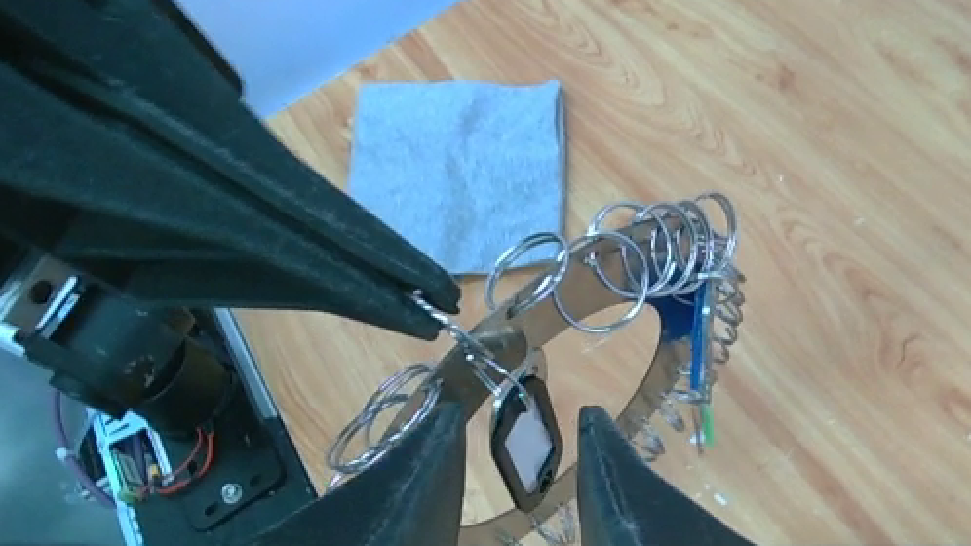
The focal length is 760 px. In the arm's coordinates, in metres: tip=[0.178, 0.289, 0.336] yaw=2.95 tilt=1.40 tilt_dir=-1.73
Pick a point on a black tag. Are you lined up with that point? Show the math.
Black tag: pixel (525, 441)
Where the gripper would land if it went straight down: (544, 470)
Gap right in the picture ≈ -0.003 m
Gap up in the picture ≈ 0.005 m
Picture right, in the arm's axes = (cos(yaw), sin(yaw)) = (cos(2.95), sin(2.95)) = (-0.982, 0.190)
Picture up, in the arm's axes = (-sin(yaw), cos(yaw)) = (-0.190, -0.982)
Move = gap right · picture right + gap up · picture up = -0.003 · (-0.982, 0.190) + 0.005 · (-0.190, -0.982) = (0.002, -0.005) m
Target = tip + move = (0.178, 0.289) + (0.002, -0.005) = (0.180, 0.284) m
Distance to move = √(0.002² + (-0.005)²) = 0.005 m
Lined up (within 0.02 m)? 0.005 < 0.02, so yes
